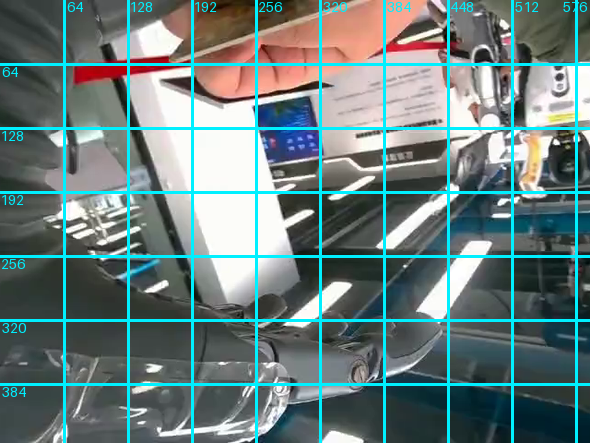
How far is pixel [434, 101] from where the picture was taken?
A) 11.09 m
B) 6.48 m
B) 6.48 m
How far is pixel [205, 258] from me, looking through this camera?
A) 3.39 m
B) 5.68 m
A) 3.39 m
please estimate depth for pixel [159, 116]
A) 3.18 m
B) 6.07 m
A) 3.18 m
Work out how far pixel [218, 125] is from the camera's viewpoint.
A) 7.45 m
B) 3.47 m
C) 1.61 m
B) 3.47 m
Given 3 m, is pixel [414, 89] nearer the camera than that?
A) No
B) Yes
A) No
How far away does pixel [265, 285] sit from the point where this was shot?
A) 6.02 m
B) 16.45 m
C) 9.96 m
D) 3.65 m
D) 3.65 m
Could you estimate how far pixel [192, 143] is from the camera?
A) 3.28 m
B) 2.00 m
A) 3.28 m
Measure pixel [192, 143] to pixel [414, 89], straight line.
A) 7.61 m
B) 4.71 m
B) 4.71 m
